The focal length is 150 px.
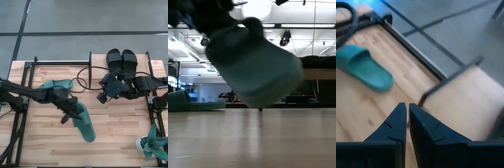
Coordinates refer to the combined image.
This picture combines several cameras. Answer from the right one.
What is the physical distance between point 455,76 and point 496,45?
237.5 centimetres

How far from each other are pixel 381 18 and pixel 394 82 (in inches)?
13.35

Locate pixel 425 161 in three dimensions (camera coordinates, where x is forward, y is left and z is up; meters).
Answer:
(0.071, -0.002, -0.036)

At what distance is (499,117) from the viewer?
322mm

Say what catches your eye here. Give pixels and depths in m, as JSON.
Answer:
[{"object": "table", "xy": [388, 58], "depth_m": 0.564}]

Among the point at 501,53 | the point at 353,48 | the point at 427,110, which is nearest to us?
the point at 427,110

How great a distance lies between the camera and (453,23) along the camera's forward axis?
2.513m

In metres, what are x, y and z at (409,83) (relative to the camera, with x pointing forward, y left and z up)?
(0.519, 0.039, 0.002)

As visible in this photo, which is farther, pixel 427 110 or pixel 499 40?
pixel 499 40

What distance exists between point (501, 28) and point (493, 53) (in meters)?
0.736

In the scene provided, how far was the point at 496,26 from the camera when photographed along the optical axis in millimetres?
2721

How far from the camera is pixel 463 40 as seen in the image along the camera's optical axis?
2.300m

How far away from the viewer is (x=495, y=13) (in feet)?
9.617

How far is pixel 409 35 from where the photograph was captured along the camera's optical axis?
2.110 m

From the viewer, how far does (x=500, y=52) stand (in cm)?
231.8

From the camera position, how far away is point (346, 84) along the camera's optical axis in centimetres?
45.6

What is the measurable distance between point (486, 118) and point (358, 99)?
0.335m

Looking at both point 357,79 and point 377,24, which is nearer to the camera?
point 357,79
